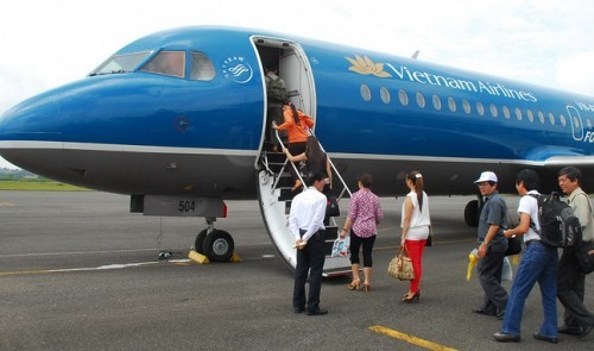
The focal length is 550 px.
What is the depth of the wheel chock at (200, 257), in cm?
946.1
